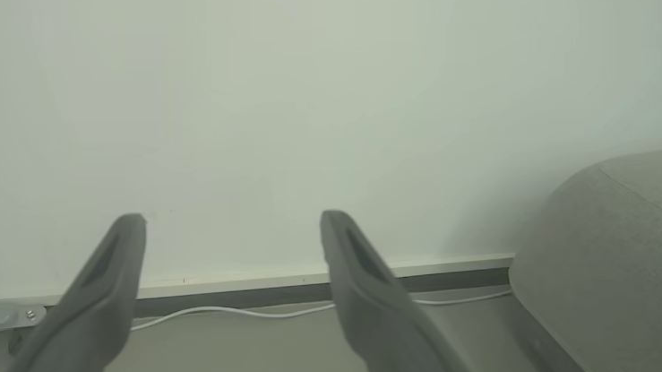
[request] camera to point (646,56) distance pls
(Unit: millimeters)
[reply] It's 745 millimeters away.
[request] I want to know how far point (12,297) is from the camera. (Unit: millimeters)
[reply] The camera is 630 millimeters from point (12,297).
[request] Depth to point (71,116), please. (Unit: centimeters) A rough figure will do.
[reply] Looks like 53 centimeters.
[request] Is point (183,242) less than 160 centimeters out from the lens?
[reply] Yep.
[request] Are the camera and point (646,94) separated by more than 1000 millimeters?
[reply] Nope.
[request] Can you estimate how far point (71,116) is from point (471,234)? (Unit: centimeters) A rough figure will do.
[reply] It's about 70 centimeters.
